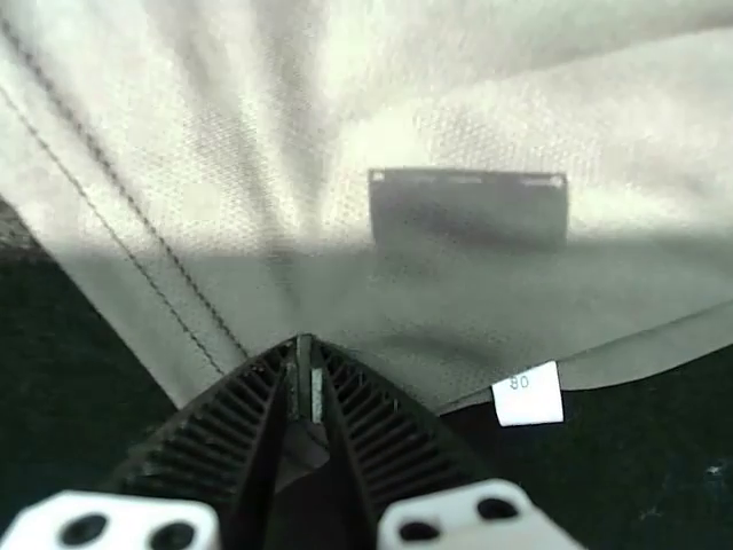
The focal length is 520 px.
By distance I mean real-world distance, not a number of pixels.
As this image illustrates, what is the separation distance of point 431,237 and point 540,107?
0.039 m

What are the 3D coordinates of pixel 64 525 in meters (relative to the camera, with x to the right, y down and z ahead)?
(-0.039, 0.035, 0.070)

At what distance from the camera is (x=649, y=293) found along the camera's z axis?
0.424 feet

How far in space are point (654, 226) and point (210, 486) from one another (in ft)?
0.371

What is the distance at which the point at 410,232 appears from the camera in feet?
0.420

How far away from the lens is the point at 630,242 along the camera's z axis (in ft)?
0.417

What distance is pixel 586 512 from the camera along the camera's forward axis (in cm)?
16.1

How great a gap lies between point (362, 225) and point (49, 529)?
8.5 centimetres

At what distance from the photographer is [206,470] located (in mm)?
85

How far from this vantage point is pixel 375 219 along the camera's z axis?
0.417ft

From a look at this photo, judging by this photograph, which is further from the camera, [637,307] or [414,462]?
[637,307]

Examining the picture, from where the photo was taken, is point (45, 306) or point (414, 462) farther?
point (45, 306)

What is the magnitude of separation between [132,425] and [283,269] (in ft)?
0.218

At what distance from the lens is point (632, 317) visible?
0.131 meters

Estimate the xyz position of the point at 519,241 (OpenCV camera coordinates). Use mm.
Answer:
(40, -6, 128)

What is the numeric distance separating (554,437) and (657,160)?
3.15 inches

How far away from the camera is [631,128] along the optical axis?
12.1 cm

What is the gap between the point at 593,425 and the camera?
14.9 centimetres

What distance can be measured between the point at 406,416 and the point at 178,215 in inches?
2.80

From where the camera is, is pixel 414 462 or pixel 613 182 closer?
pixel 414 462

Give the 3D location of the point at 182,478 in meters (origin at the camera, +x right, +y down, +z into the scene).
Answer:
(-0.027, 0.033, 0.083)
